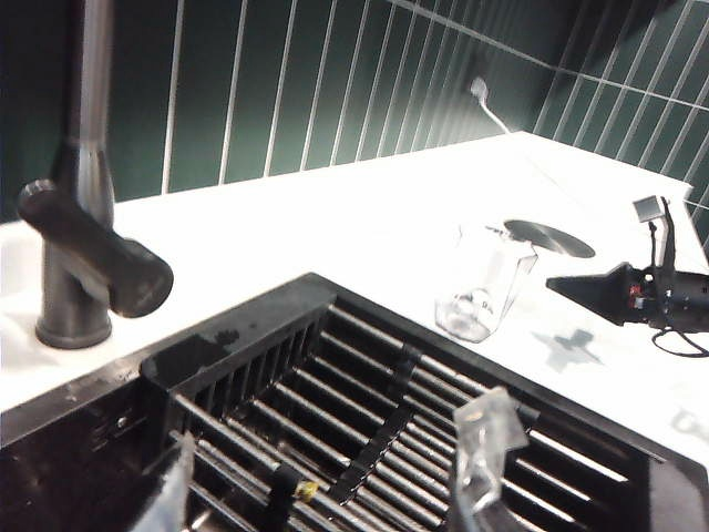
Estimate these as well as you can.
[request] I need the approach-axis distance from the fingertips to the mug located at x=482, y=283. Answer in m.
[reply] 0.346 meters
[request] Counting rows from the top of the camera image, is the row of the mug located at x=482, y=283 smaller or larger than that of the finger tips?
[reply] smaller
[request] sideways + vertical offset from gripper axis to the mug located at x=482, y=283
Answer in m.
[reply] right by 0.118 meters, then down by 0.165 meters
